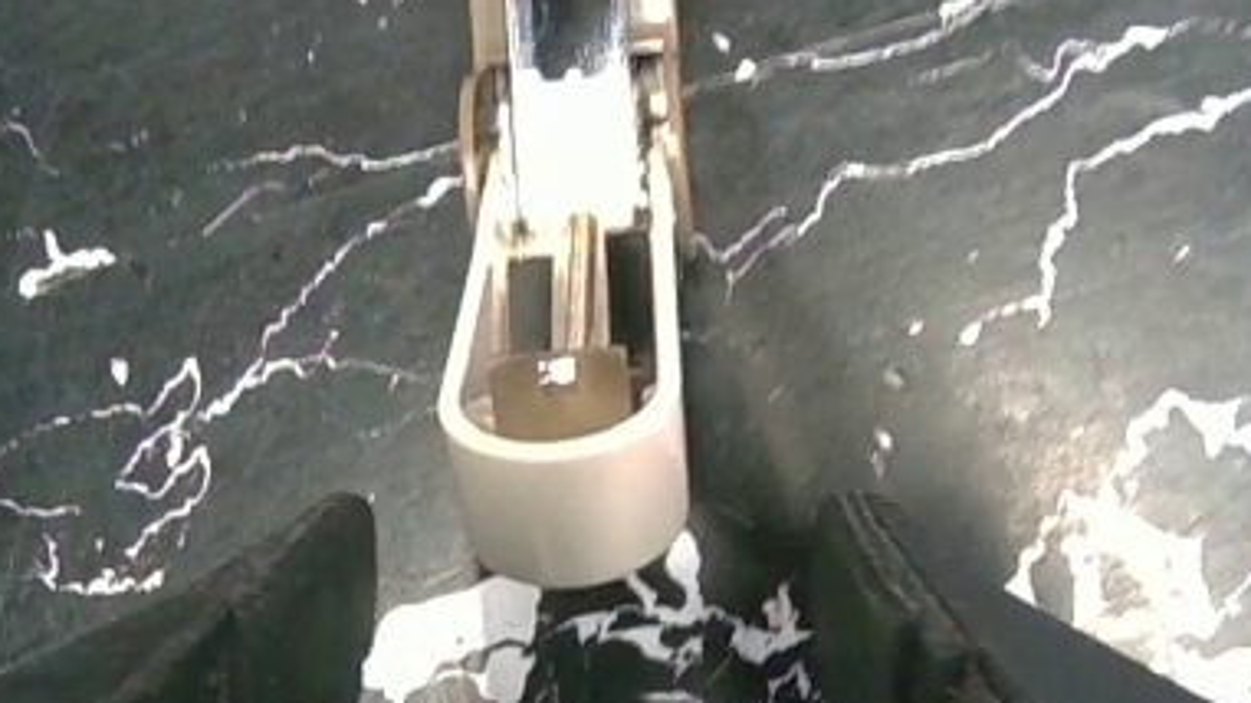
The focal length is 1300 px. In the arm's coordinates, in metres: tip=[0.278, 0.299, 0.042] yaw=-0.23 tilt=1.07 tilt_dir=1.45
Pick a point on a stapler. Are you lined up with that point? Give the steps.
Stapler: at (566, 372)
Going straight down, the gripper lands at: (595, 515)
Offset right in the image ≈ 0.003 m
Offset up in the image ≈ 0.012 m
Image right, in the arm's axes = (cos(yaw), sin(yaw)) = (cos(-0.23), sin(-0.23)) = (0.974, -0.228)
Image up, in the arm's axes = (-sin(yaw), cos(yaw)) = (0.228, 0.974)
Move = offset right × image right + offset up × image up = 0.003 × (0.974, -0.228) + 0.012 × (0.228, 0.974) = (0.006, 0.011) m
New position = tip + move = (0.278, 0.299) + (0.006, 0.011) = (0.284, 0.310) m
Distance to move = √(0.006² + 0.011²) = 0.013 m
Lined up (within 0.02 m)? 0.013 < 0.02, so yes
